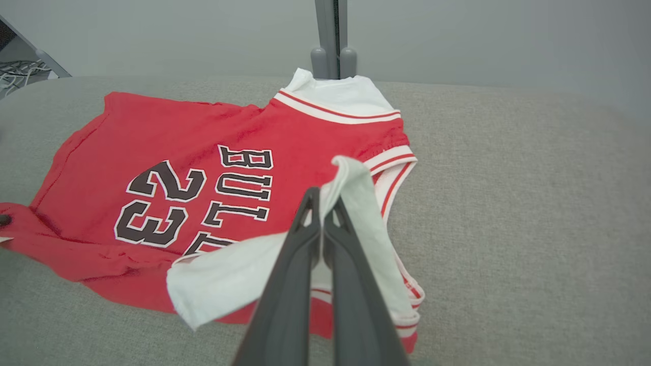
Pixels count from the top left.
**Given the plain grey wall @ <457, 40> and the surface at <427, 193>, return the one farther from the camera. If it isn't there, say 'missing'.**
the plain grey wall @ <457, 40>

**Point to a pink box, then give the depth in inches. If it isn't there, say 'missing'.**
missing

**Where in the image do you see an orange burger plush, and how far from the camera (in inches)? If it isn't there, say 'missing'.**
missing

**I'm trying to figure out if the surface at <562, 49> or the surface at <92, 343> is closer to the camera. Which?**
the surface at <92, 343>

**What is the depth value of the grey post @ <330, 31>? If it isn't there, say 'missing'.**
20.9 in

